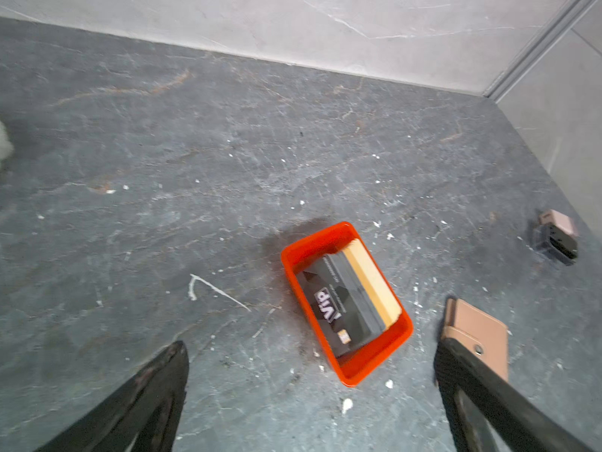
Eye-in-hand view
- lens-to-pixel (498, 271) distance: 38 centimeters
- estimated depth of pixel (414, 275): 34 centimeters
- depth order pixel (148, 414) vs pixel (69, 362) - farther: pixel (69, 362)
